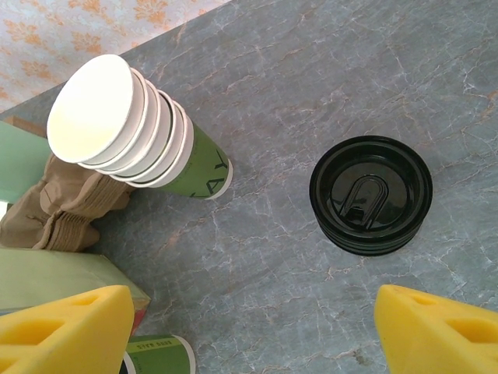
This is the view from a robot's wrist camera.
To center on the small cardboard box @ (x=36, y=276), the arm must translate left.
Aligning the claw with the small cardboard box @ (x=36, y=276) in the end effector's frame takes 21 centimeters to the left and 13 centimeters down.
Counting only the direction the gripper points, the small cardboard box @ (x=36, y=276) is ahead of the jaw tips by 15 centimeters.
